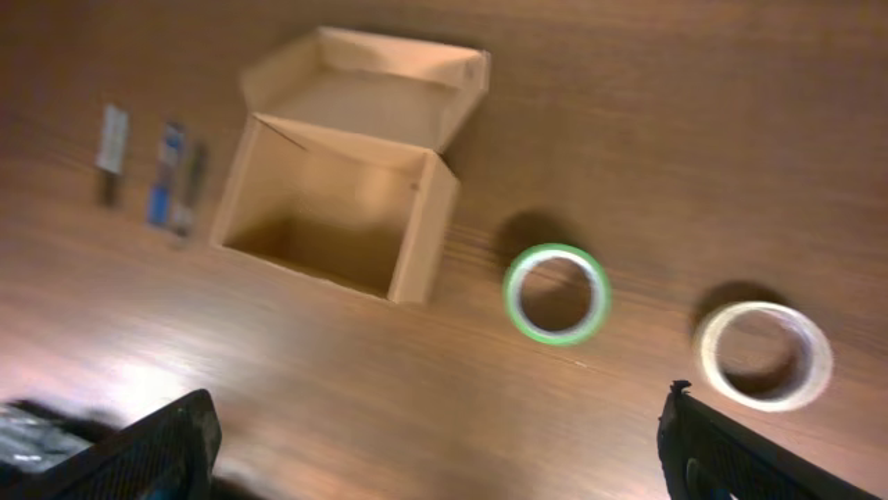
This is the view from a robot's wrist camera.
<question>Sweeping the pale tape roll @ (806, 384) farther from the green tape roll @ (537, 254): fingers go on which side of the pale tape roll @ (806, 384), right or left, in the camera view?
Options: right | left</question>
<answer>left</answer>
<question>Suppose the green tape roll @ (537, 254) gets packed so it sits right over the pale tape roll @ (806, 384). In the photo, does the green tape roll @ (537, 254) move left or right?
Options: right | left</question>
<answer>right</answer>
